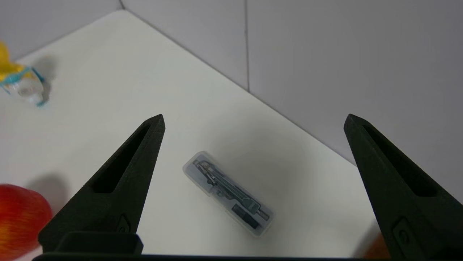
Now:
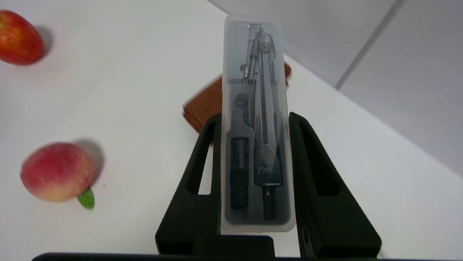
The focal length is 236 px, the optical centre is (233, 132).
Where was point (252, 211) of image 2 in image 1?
moved
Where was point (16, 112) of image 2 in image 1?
out of view
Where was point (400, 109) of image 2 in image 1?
out of view
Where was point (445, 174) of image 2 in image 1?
out of view
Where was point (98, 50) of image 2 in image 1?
hidden
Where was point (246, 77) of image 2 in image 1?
moved
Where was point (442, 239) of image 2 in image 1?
out of view
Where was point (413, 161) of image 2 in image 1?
out of view
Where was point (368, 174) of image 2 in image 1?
out of view
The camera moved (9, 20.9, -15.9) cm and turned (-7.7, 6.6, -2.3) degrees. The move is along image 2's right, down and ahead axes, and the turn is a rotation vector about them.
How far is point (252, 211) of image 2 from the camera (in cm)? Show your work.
In image 1: it moved, so can't triangulate
Depth by eye ≈ 8.3 cm
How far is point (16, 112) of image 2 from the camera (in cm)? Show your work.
In image 1: out of view, so can't triangulate
Depth by eye ≈ 38.1 cm
